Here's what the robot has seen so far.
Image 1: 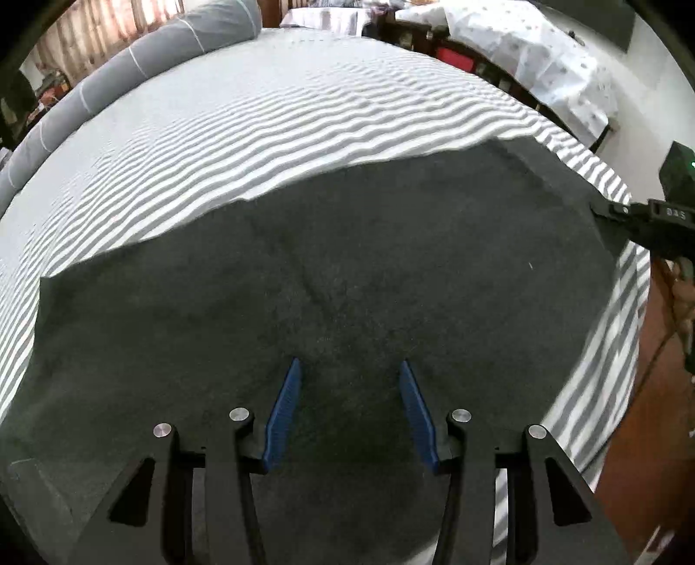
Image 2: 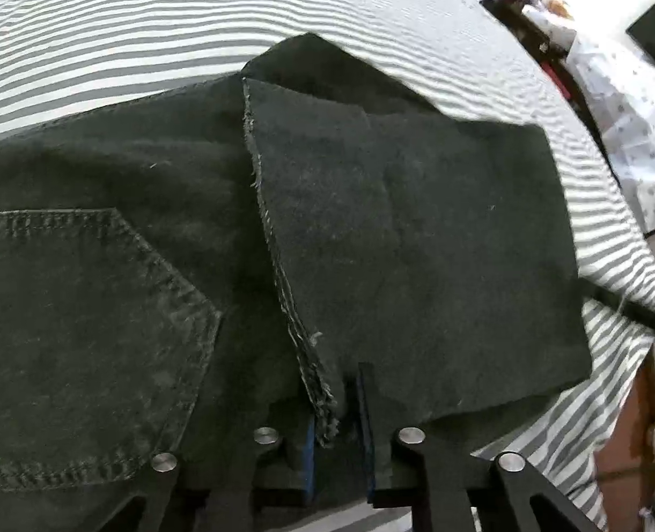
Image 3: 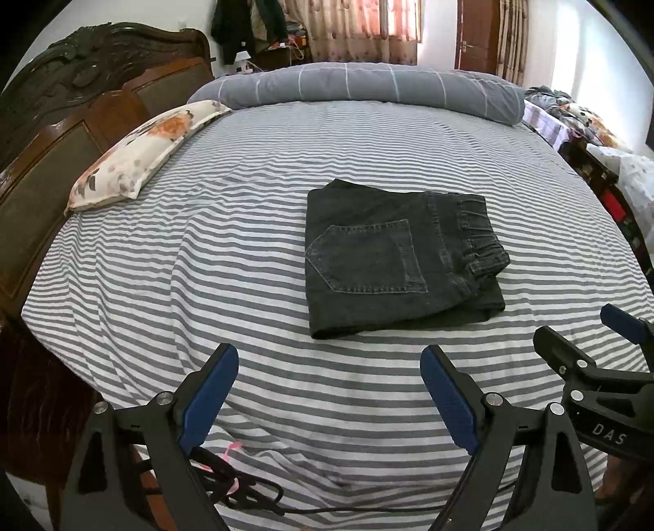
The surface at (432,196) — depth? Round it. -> 13 in, roughly.
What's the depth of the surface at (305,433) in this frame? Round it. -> Depth: 8 in.
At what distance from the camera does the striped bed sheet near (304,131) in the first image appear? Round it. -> About 8 in.
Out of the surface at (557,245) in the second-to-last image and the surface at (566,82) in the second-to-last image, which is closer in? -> Pretty sure it's the surface at (557,245) in the second-to-last image.
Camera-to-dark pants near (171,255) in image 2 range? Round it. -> It's roughly 5 in from the lens.
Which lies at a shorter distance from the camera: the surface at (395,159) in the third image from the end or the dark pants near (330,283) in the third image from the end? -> That would be the dark pants near (330,283) in the third image from the end.
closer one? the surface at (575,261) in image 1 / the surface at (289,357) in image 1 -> the surface at (289,357) in image 1
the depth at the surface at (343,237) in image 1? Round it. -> Somewhere near 6 in.
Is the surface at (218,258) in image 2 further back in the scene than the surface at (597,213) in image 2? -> No
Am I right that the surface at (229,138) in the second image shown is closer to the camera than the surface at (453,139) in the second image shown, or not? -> Yes
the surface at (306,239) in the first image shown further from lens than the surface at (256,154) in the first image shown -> No
